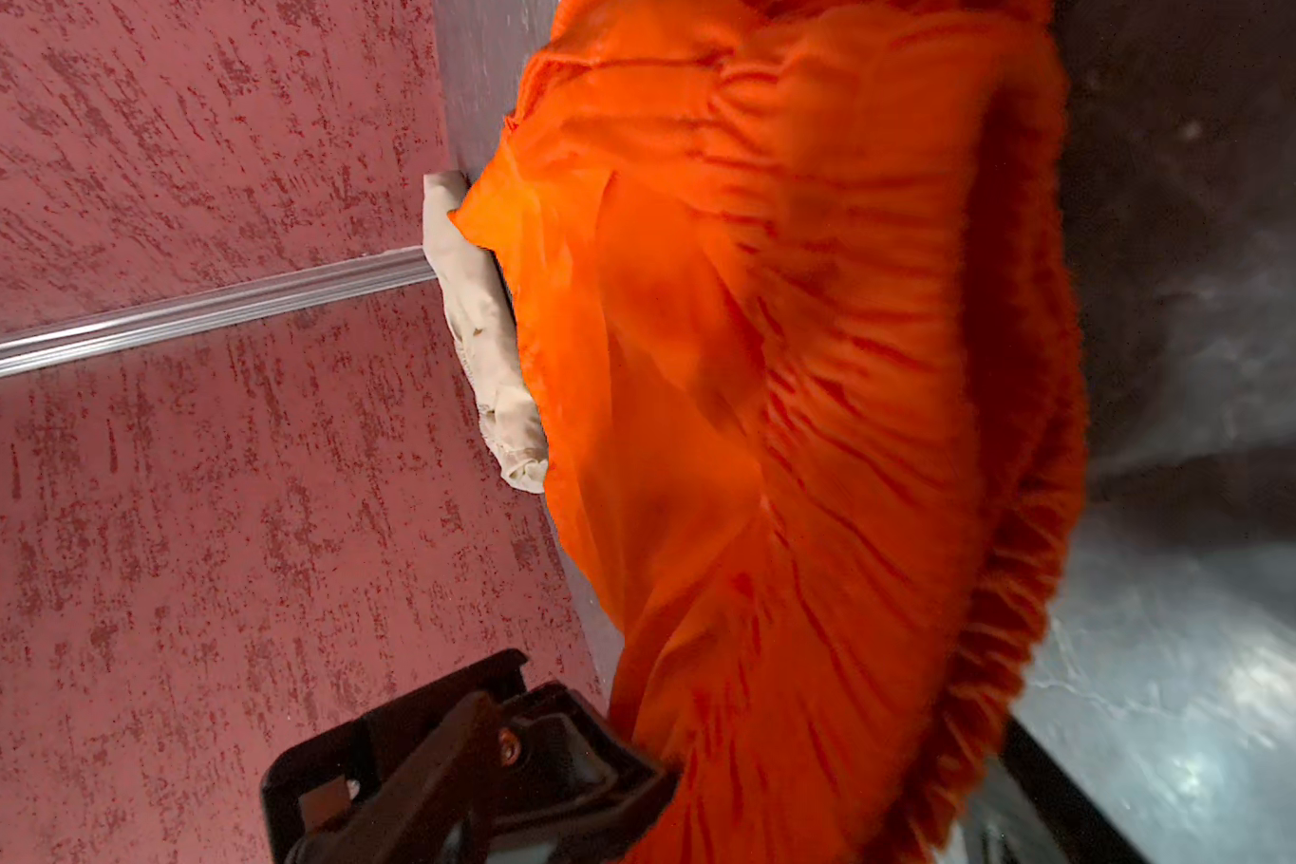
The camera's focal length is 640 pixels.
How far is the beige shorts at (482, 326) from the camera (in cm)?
57.9
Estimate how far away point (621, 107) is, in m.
0.14
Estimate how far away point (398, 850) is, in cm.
6.8
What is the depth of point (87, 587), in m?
0.71
